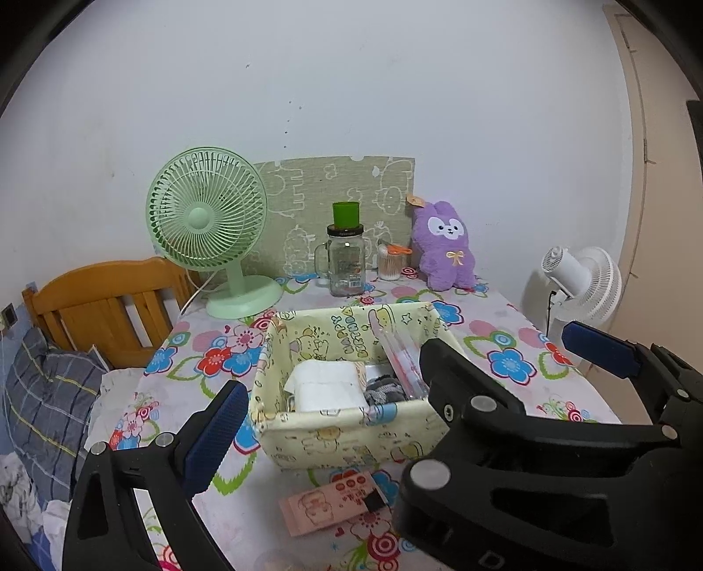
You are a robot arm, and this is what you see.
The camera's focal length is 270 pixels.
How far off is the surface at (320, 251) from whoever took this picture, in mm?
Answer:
That's 630mm.
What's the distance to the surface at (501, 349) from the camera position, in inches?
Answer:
I'd estimate 15in.
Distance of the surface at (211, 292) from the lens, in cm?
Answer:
Close to 54cm.
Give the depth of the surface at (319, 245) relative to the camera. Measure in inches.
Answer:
The surface at (319, 245) sits about 25in away.
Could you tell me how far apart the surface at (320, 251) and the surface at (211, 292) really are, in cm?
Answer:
Roughly 27cm.
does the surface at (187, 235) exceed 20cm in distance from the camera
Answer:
Yes.
